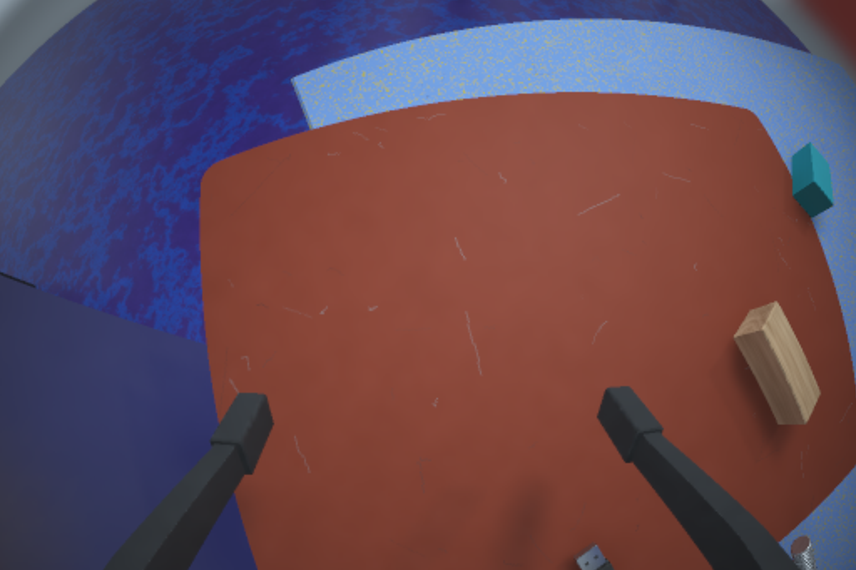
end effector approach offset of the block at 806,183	9.7 centimetres
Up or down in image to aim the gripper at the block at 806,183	Up
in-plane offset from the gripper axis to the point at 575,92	Right 9.7 centimetres, up 12.8 centimetres
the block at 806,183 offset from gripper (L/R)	Right 29.8 centimetres
